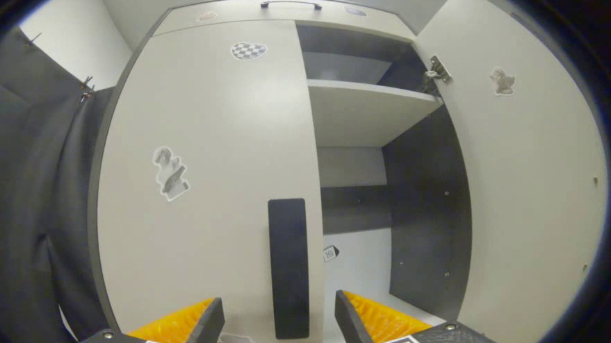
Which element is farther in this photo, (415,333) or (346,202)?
(346,202)

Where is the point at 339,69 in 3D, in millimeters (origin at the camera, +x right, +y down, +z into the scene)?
(91, -287, 493)

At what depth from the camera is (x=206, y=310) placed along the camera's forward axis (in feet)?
0.340

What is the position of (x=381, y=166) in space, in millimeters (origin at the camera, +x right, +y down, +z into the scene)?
(211, -19, 586)

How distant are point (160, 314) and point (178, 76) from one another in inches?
13.46

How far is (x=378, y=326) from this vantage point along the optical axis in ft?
0.281

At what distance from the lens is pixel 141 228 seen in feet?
0.593

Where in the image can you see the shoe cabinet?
[277,12]

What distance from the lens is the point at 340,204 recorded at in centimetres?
55.1

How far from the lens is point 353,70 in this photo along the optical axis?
48.9 centimetres

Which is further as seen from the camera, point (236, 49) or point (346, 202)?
point (346, 202)

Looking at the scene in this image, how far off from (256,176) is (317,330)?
197 mm

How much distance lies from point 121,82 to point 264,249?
346mm

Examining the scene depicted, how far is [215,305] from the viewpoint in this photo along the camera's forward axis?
115 mm

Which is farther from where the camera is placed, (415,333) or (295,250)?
(295,250)

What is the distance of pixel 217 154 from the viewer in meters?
0.217

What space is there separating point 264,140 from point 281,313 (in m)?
0.189

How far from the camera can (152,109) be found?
0.733 feet
